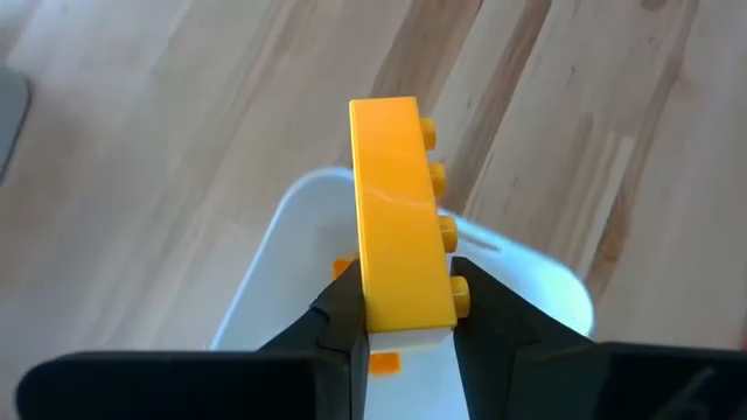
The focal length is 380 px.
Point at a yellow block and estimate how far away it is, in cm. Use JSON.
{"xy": [403, 256], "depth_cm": 8.6}
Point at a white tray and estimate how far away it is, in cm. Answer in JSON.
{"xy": [312, 231], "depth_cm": 23.8}
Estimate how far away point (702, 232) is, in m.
0.25
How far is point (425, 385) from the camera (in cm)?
22.7
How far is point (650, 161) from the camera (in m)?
0.25
